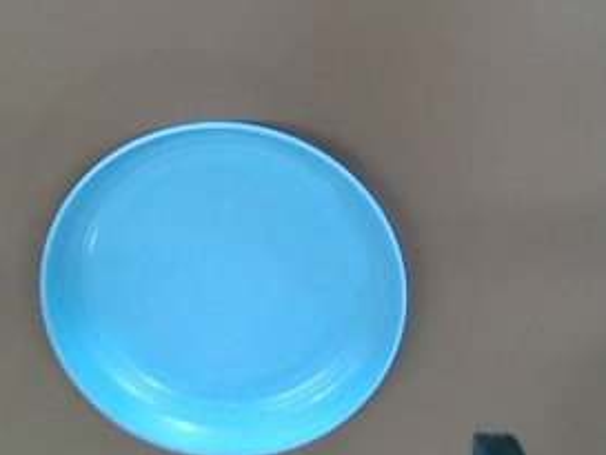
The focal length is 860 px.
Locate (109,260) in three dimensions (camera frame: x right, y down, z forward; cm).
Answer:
(-10.8, 1.8, 48.3)

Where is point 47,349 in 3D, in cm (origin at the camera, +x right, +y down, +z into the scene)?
(-15.0, 7.1, 50.9)

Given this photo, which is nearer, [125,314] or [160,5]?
[160,5]

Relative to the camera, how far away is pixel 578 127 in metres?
0.455

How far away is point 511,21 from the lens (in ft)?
1.429

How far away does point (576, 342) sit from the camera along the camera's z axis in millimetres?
500

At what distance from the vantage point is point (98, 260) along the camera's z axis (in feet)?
1.583

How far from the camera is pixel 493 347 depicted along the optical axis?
19.77 inches

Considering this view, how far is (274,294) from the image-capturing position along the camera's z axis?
48.8 cm

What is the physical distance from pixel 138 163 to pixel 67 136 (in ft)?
0.138

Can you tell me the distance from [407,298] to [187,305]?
124 mm

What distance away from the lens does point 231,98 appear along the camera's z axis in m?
0.453

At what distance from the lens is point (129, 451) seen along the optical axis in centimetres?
53.2

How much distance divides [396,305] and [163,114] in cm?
16.4

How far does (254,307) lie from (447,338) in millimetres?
112

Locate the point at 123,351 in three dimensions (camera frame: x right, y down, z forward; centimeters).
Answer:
(-10.4, 7.1, 50.2)

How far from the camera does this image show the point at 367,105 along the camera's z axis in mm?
453

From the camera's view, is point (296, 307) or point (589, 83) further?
point (296, 307)

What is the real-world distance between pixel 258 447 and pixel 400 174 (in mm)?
178
